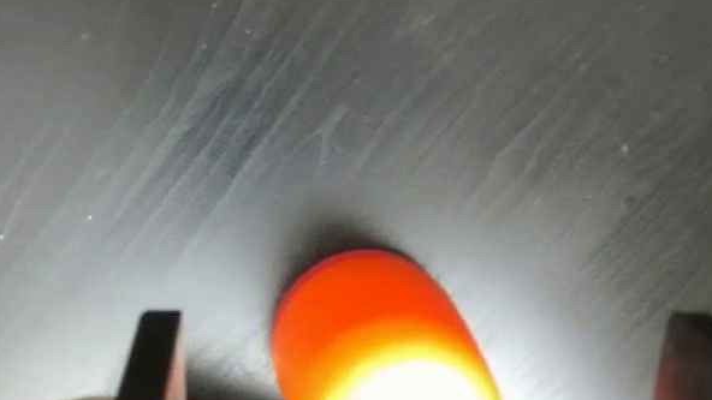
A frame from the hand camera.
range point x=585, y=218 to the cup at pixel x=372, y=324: 13.5 centimetres
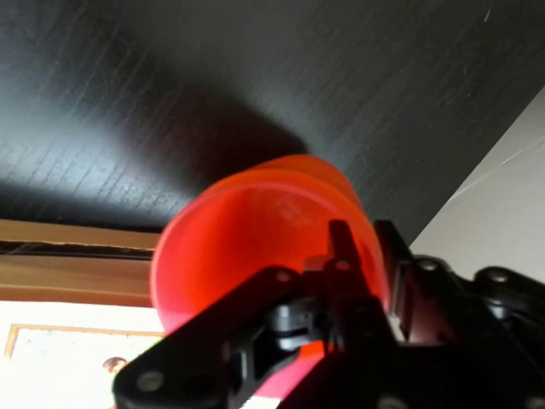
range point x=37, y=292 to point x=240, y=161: 11.1 centimetres
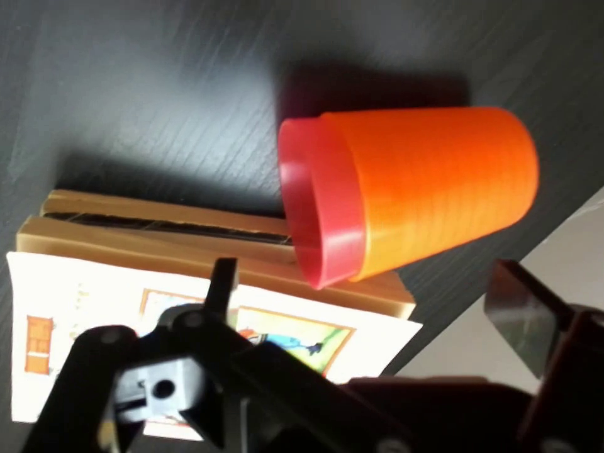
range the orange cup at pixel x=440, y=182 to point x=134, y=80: 14.5 centimetres
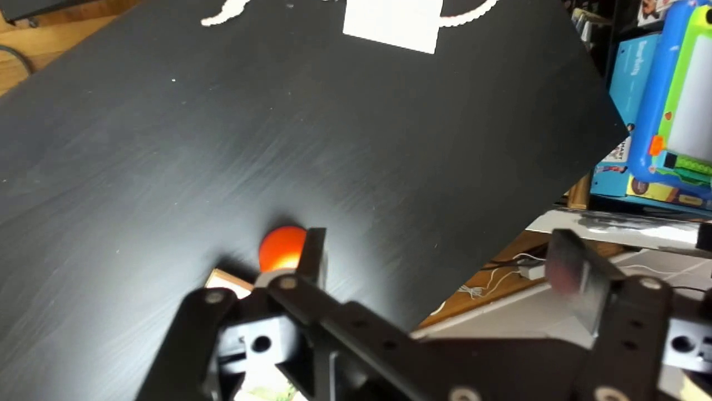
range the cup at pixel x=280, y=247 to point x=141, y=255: 17.2 centimetres
